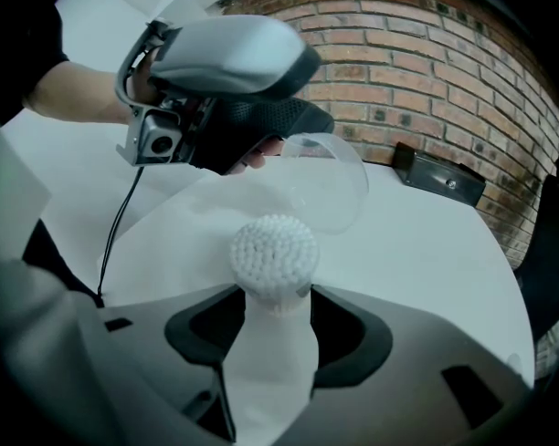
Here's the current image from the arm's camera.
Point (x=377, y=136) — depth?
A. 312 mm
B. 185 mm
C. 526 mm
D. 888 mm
A
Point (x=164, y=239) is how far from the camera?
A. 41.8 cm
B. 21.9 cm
B
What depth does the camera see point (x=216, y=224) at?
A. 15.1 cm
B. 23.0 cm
B
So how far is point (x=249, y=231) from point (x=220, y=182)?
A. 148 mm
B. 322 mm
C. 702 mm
B
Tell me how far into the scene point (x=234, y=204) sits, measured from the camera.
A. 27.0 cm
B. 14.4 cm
A
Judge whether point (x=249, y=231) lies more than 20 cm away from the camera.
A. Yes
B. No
B
